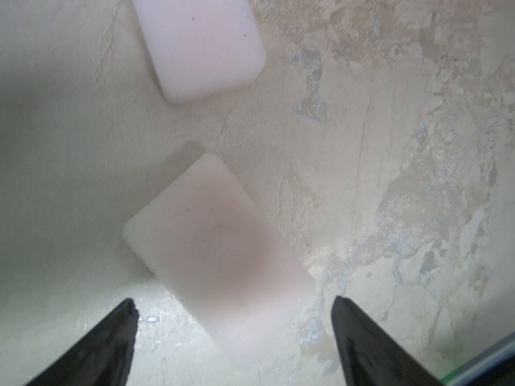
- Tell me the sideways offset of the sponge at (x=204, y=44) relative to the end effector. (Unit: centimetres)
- Should be 2.0 centimetres to the left.
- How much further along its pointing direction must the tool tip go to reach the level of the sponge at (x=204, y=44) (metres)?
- 0.085 metres or so.
